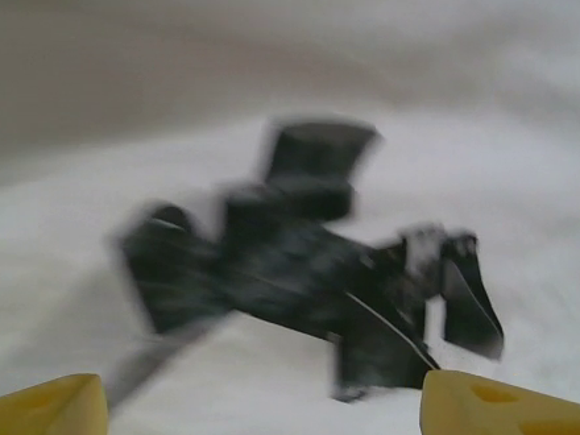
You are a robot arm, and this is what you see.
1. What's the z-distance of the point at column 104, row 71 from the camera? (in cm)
around 14.7 centimetres
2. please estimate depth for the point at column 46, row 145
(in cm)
around 14.3 centimetres
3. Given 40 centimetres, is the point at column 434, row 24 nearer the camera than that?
yes
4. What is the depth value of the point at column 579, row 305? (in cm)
around 22.6 centimetres
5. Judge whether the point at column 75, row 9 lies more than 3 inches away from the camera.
yes
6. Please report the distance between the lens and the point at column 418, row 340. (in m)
around 0.197 metres
